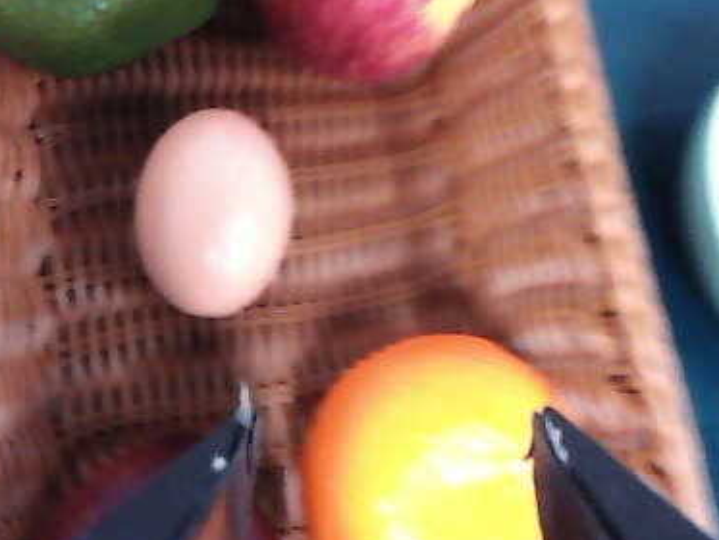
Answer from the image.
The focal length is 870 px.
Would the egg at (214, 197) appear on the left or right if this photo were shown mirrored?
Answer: Right.
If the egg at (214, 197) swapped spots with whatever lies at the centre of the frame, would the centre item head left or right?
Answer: Left.
